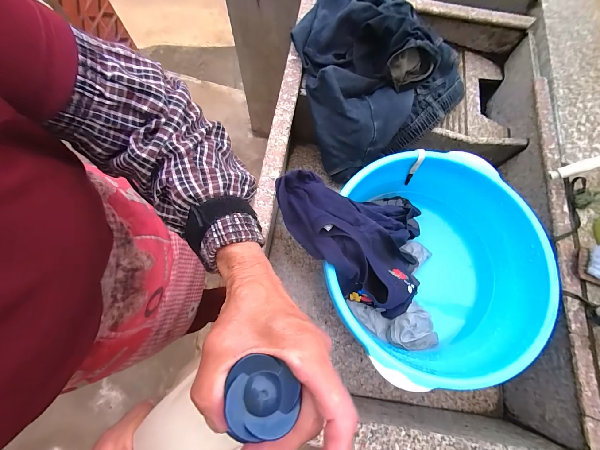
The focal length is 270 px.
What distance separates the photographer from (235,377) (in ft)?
0.508

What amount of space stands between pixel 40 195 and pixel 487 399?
0.823m

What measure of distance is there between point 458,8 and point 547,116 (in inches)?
14.13

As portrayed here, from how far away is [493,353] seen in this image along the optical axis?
493 mm

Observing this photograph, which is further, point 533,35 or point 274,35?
point 274,35

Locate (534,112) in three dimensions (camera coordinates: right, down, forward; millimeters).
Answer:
(546, -262, 629)

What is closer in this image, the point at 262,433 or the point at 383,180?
the point at 262,433

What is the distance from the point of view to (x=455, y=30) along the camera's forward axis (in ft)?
2.398

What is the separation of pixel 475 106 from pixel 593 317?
53.2cm

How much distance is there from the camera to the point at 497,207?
568 millimetres

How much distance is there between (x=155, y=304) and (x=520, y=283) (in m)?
0.670

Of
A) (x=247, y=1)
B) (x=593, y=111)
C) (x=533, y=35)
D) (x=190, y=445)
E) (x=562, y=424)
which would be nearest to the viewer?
(x=190, y=445)

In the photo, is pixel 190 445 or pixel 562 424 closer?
pixel 190 445

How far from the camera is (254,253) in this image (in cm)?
20.5

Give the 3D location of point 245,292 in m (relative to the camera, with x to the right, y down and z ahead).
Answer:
(-0.037, 0.045, 0.179)

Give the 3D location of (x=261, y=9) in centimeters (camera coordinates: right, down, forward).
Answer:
(-11.8, -66.6, 83.2)

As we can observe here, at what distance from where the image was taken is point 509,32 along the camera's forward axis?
71.9 cm

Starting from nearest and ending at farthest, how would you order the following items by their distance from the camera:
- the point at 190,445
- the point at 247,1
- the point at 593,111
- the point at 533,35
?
1. the point at 190,445
2. the point at 593,111
3. the point at 533,35
4. the point at 247,1

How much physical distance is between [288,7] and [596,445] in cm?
115.2

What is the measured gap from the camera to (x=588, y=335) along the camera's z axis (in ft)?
1.518

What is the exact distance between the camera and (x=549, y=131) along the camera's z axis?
589mm

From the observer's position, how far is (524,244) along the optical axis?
0.542m

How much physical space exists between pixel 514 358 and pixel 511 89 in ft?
2.228
